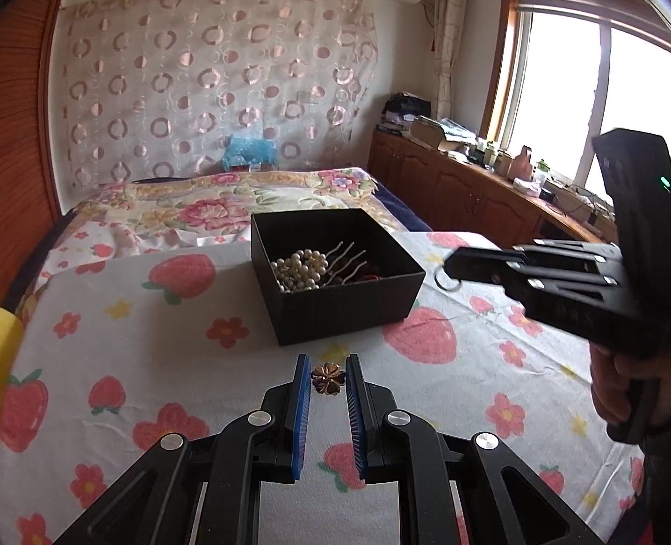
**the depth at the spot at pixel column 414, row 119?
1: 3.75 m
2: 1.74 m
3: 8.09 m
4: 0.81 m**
2

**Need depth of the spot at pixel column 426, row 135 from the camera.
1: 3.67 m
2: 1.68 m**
2

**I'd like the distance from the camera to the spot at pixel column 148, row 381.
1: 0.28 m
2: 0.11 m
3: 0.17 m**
3

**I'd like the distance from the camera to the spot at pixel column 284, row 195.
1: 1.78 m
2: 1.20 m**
2

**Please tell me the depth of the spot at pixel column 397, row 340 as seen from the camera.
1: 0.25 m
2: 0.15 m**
1

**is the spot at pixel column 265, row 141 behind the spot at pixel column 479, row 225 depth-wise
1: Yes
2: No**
1

